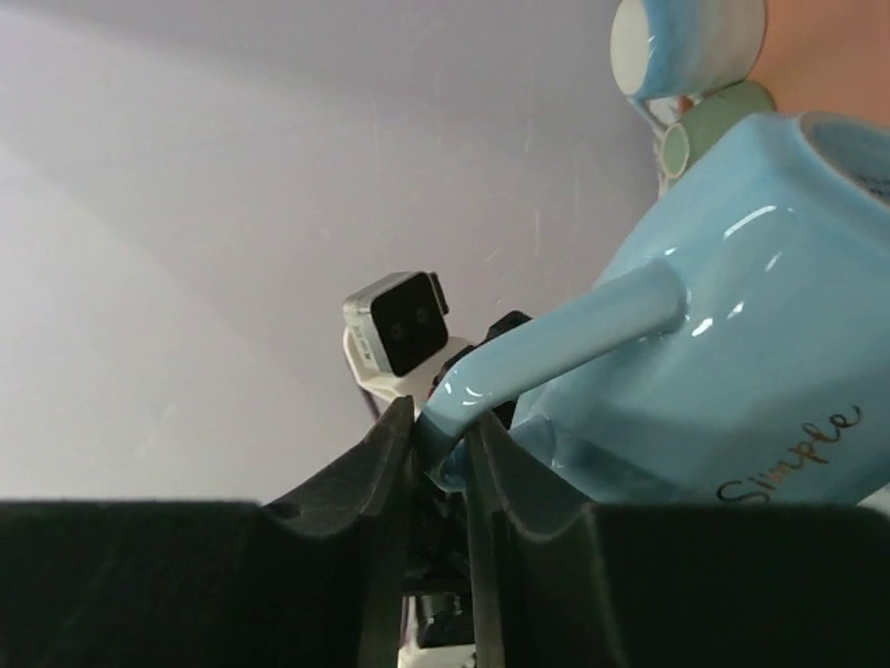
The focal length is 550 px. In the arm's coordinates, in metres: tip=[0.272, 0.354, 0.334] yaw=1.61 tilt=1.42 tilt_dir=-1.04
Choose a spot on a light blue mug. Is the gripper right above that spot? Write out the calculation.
Light blue mug: at (737, 313)
Going straight down, the gripper lands at: (539, 393)
Offset right in the image ≈ -0.005 m (as if seen from straight overhead; perspective puts the point's pixel right of the landing spot)
Offset up in the image ≈ 0.045 m
Image right, in the arm's axes = (cos(yaw), sin(yaw)) = (cos(1.61), sin(1.61)) = (-0.039, 0.999)
Image up, in the arm's axes = (-sin(yaw), cos(yaw)) = (-0.999, -0.039)
Move = offset right * image right + offset up * image up = -0.005 * (-0.039, 0.999) + 0.045 * (-0.999, -0.039) = (-0.045, -0.007) m
Goal = tip + move = (0.272, 0.354) + (-0.045, -0.007) = (0.227, 0.347) m
Distance to move = sqrt((-0.045)^2 + (-0.007)^2) = 0.046 m
Lined up (within 0.02 m)? 0.046 >= 0.02, so no
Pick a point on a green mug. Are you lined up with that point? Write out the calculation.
Green mug: at (690, 138)
Going straight down, the gripper lands at: (539, 393)
Offset right in the image ≈ -0.198 m (as if seen from straight overhead; perspective puts the point's pixel right of the landing spot)
Offset up in the image ≈ -0.238 m (as if seen from straight overhead; perspective puts the point's pixel above the landing spot)
Image right, in the arm's axes = (cos(yaw), sin(yaw)) = (cos(1.61), sin(1.61)) = (-0.039, 0.999)
Image up, in the arm's axes = (-sin(yaw), cos(yaw)) = (-0.999, -0.039)
Move = offset right * image right + offset up * image up = -0.198 * (-0.039, 0.999) + (-0.238) * (-0.999, -0.039) = (0.245, -0.189) m
Goal = tip + move = (0.272, 0.354) + (0.245, -0.189) = (0.517, 0.165) m
Distance to move = sqrt(0.245^2 + (-0.189)^2) = 0.309 m
Lined up (within 0.02 m)? 0.309 >= 0.02, so no
